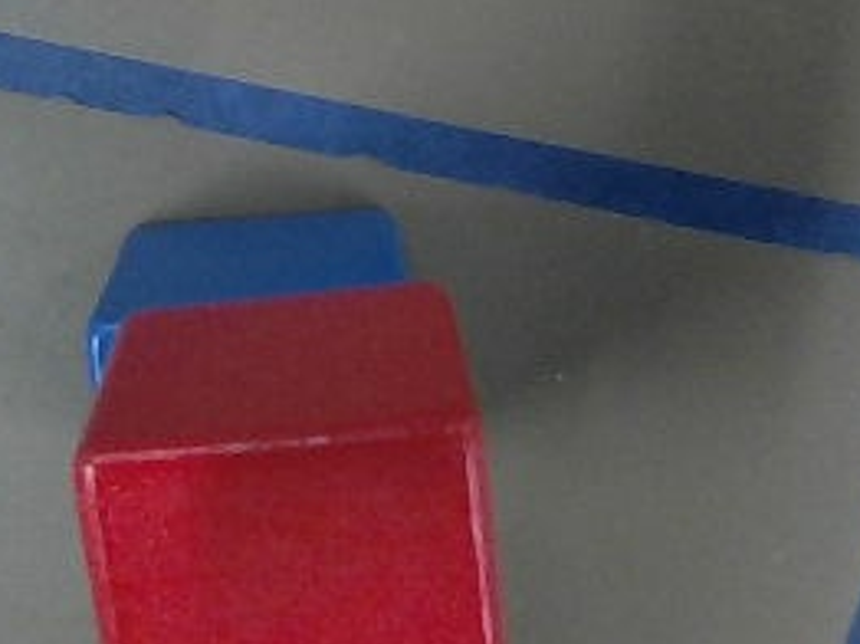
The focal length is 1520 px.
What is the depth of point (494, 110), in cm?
26.6
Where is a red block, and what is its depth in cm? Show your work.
Position in the image: (280, 484)
Edge pixels: (91, 564), (486, 522)
Size in the image = sqrt((486 - 91)^2 + (564 - 522)^2) = 397 px
Physical size: about 4.7 cm
Distance from the camera = focal length * physical size / size in the image = 1520 * 4.7 / 397 = 18.0 cm
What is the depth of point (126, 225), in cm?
27.5
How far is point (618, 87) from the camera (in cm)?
26.4
